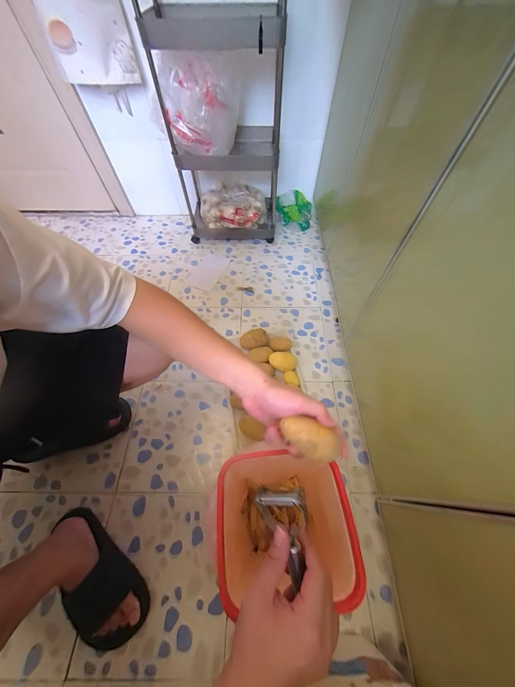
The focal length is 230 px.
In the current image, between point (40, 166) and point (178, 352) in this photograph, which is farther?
point (40, 166)

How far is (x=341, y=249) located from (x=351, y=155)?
0.393 meters

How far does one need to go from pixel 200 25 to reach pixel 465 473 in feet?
4.287

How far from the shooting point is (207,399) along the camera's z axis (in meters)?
0.714

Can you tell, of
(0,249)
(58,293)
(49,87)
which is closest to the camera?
(0,249)

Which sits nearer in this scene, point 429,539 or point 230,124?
point 429,539

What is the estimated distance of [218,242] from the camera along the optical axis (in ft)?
3.571

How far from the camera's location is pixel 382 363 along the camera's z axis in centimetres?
78.2

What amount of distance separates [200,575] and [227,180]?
4.461ft

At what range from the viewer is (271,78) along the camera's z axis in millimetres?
687

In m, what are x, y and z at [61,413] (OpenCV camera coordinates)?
(-0.545, 0.196, 0.652)

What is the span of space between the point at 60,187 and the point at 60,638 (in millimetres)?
1476

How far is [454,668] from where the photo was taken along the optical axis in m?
0.436

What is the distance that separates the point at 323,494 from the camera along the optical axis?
441mm

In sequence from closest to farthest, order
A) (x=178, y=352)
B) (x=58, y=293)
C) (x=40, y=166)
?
(x=58, y=293), (x=178, y=352), (x=40, y=166)

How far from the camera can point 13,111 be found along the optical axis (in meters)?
0.843

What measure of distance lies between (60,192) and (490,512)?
1.631 meters

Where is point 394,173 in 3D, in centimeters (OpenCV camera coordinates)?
(60.1, -74.3, 102.7)

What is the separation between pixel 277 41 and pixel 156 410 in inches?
41.11

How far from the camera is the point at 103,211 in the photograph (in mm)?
1130

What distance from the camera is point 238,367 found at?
341 millimetres

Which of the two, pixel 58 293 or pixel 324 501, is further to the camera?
pixel 324 501

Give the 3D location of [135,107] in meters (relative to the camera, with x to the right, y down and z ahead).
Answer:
(-0.428, -0.826, 0.822)
